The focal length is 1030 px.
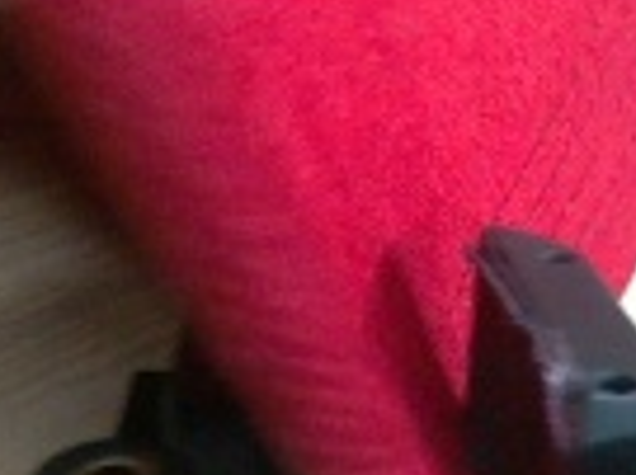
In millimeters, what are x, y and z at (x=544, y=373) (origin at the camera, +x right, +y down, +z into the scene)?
(17, 11, 80)

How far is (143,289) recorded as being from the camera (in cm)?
12.3

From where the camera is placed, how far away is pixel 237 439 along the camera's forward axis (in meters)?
0.082

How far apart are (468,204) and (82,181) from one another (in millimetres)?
52

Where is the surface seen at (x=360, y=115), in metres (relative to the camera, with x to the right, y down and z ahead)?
(0.005, -0.016, 0.132)

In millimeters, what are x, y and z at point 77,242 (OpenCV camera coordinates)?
(-29, 1, 121)

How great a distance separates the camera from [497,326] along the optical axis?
0.092 meters

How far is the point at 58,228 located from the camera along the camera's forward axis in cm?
12.1

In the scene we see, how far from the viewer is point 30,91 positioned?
0.125 metres

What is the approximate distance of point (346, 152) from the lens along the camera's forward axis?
12.6 centimetres

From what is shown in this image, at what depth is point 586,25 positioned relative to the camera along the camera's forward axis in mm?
175

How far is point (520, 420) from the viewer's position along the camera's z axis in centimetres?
8.5

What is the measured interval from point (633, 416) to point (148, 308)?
0.211 feet

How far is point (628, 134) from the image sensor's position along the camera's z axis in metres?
0.172

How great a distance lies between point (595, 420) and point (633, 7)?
125mm
